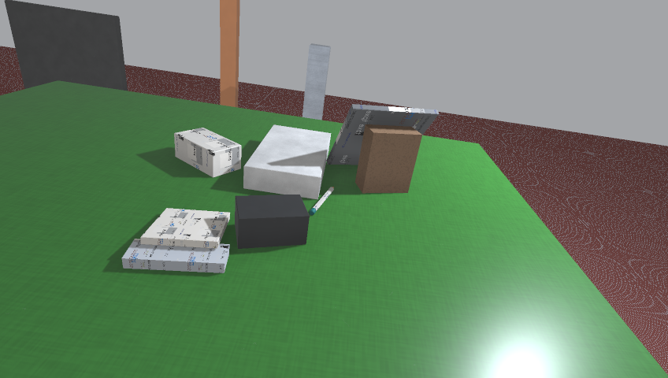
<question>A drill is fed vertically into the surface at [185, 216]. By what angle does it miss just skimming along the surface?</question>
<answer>80°</answer>
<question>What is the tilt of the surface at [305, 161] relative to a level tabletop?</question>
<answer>0°</answer>
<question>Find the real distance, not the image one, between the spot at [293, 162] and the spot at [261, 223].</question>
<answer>0.198 meters</answer>
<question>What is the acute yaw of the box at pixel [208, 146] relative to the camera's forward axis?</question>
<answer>57°</answer>
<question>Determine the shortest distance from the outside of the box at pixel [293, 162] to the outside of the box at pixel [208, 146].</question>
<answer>0.025 meters</answer>
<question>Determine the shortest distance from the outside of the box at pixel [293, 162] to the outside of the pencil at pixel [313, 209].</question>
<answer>0.005 meters</answer>
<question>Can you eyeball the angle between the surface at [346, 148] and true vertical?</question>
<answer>35°</answer>
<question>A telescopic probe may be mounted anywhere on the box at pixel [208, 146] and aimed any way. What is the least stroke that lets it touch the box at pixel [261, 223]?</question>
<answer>0.153 meters</answer>
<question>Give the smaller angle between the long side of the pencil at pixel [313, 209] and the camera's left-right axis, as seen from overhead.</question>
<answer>71°</answer>
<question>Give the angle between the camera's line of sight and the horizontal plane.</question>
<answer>27°</answer>
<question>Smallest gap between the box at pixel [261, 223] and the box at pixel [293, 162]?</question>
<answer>0.077 meters</answer>
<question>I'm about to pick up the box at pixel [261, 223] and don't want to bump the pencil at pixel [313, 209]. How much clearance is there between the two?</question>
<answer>0.029 meters</answer>
